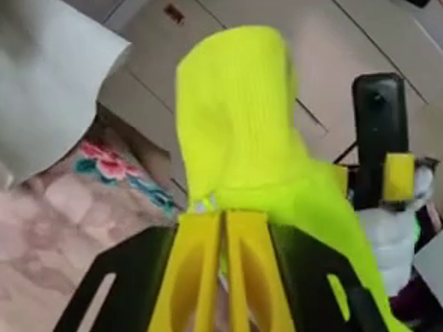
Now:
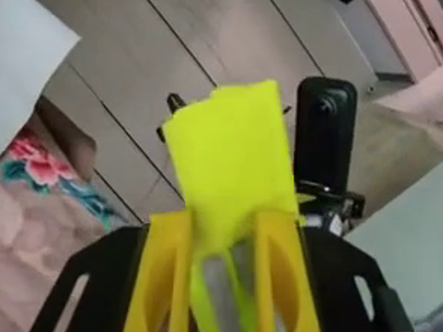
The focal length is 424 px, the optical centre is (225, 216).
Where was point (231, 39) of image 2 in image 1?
[309, 56]
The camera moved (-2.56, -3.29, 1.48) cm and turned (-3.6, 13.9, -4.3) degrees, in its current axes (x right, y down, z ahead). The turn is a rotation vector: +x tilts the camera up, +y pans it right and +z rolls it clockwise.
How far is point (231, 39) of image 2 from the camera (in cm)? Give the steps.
In image 1: (309, 56)
Lens distortion: too large to triangulate
Estimated depth ≈ 311.1 cm
